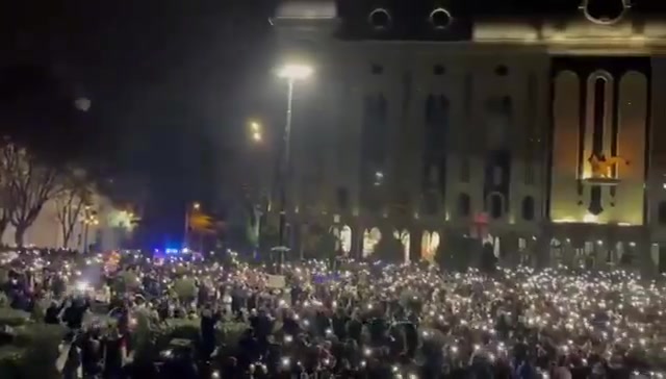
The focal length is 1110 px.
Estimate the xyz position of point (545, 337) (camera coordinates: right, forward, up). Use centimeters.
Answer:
(370, 1931, -258)

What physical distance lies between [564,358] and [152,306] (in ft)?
28.4

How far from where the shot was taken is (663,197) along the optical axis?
7069 centimetres

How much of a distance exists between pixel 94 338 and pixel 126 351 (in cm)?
57

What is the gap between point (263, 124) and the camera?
239 feet

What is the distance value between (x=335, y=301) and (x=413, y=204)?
1873 inches

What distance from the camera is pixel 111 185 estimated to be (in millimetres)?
59031

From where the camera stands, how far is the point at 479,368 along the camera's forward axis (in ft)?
50.3

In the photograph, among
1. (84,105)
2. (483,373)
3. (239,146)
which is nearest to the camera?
(483,373)

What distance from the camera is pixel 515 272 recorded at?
2100 inches

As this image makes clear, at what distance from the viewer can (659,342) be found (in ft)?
66.6

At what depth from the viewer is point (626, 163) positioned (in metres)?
71.8

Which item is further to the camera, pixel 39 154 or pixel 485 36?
pixel 485 36

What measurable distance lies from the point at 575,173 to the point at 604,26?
10114mm

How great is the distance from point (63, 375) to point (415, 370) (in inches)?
198

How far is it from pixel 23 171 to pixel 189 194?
43.0ft

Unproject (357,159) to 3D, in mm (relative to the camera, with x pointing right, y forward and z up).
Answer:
(1637, 74312, 1986)

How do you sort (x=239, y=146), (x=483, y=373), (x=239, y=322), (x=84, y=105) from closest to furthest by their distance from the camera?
(x=483, y=373)
(x=239, y=322)
(x=84, y=105)
(x=239, y=146)

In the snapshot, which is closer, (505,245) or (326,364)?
(326,364)

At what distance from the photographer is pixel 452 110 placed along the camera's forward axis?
74.7m

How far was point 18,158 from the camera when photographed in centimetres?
5069

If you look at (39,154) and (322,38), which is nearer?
(39,154)

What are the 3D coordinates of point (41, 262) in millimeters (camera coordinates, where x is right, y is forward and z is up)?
(-9197, 34969, -2311)
